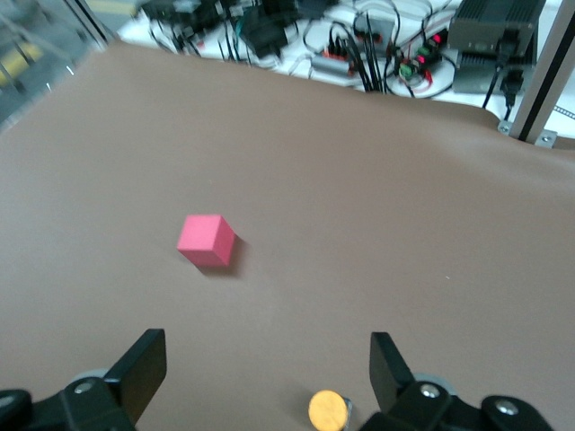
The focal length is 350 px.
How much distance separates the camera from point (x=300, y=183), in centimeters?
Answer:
approximately 59.8 cm
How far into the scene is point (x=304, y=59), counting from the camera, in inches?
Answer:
approximately 30.5 in
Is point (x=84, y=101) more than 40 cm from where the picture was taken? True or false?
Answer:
true
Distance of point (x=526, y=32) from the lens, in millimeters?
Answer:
approximately 517 mm
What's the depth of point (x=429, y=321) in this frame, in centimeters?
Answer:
approximately 43.8 cm
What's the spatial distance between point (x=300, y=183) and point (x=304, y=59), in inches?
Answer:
approximately 13.6 in
